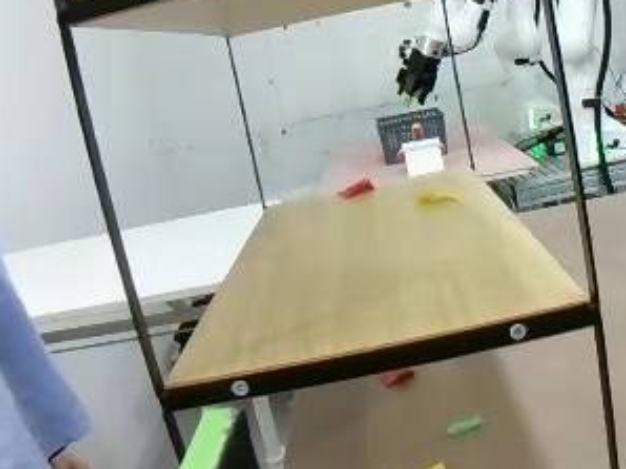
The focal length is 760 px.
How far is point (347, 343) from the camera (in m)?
0.337
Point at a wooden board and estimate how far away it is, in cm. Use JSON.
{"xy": [339, 278], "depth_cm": 43.8}
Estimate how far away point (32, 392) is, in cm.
61.8
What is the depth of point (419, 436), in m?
0.555
